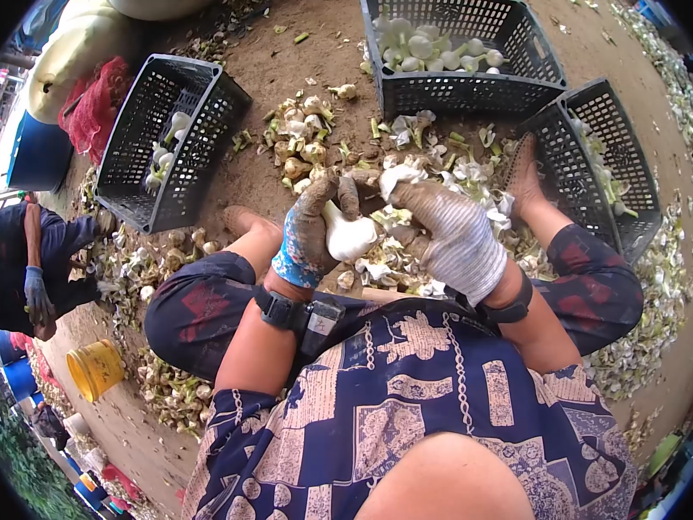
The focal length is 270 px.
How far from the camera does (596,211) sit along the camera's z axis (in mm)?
400

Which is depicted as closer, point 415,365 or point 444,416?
point 444,416

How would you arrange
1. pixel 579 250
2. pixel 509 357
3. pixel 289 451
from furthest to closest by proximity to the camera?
pixel 579 250, pixel 509 357, pixel 289 451

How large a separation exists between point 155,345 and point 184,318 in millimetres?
63

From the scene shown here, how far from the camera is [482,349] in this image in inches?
9.86

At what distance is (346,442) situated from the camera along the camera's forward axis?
0.17 meters

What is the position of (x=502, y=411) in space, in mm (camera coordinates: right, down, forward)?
(132, 129, 171)

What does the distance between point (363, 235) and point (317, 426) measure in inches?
7.08

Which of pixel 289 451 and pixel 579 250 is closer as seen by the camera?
pixel 289 451

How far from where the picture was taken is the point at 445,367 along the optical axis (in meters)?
0.24

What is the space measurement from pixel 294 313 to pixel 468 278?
0.19 metres

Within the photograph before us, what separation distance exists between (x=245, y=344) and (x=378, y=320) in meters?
0.16

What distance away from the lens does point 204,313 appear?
1.020 ft

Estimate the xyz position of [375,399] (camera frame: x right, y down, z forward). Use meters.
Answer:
(0.025, 0.122, 0.210)

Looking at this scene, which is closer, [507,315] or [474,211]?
[474,211]

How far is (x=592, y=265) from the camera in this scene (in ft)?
1.11

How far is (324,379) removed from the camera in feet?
0.77

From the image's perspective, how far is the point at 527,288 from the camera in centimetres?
23.1

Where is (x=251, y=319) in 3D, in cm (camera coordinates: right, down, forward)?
(-10.9, 6.8, 28.9)

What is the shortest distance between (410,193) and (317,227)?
0.313ft

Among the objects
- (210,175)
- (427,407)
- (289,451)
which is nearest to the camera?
(289,451)

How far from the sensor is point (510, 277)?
229mm

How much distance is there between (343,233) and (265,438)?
0.21 metres
